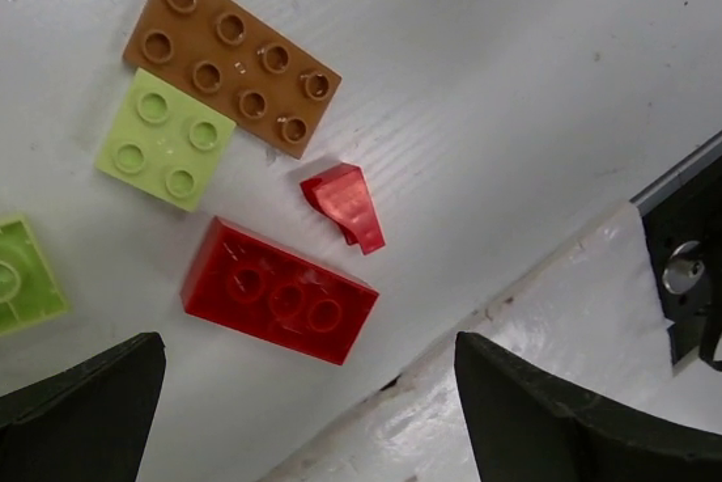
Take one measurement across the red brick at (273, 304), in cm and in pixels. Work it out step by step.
True span ≈ 3.2 cm
Opposite edges: (258, 338), (295, 256)
Span in the image = √((295 − 258)² + (338 − 256)²) = 90 px
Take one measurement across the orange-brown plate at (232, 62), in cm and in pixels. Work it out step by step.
True span ≈ 6.2 cm
Opposite edges: (144, 8), (323, 112)
Span in the image = √((323 − 144)² + (112 − 8)²) = 207 px
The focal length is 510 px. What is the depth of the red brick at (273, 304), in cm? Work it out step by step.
Distance = focal length × true span ÷ span in the image = 510 × 3.2 ÷ 90 = 18.1 cm
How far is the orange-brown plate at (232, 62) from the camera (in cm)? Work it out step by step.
Distance = focal length × true span ÷ span in the image = 510 × 6.2 ÷ 207 = 15.3 cm
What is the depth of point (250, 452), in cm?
22.1
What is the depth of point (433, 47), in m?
0.19
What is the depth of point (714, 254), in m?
0.27
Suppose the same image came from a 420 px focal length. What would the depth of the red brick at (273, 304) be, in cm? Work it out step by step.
Distance = focal length × true span ÷ span in the image = 420 × 3.2 ÷ 90 = 14.9 cm
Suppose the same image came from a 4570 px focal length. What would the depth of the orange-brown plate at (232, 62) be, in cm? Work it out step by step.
Distance = focal length × true span ÷ span in the image = 4570 × 6.2 ÷ 207 = 136.9 cm
